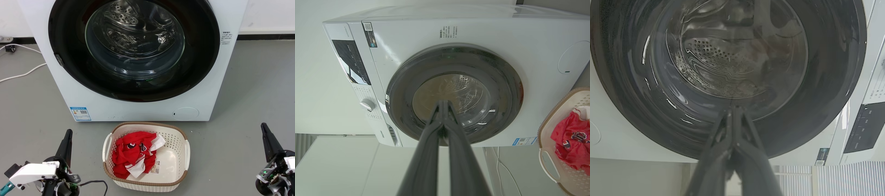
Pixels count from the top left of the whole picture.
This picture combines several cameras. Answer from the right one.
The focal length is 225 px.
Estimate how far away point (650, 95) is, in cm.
46.9
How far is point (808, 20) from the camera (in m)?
0.387
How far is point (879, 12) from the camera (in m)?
0.391
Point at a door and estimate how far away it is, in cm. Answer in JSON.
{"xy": [629, 79], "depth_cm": 44.4}
